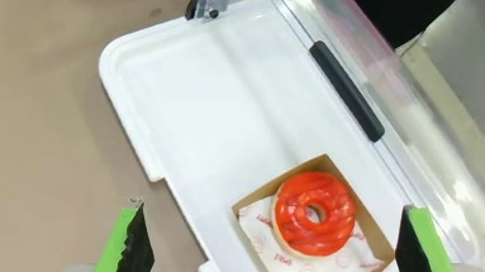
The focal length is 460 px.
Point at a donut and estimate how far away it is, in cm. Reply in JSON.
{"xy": [312, 191], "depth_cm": 47.4}
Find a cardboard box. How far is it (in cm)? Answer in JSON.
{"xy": [383, 251], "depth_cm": 47.4}
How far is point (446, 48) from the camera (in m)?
2.040
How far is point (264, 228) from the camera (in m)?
0.466
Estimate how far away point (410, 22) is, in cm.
94.4
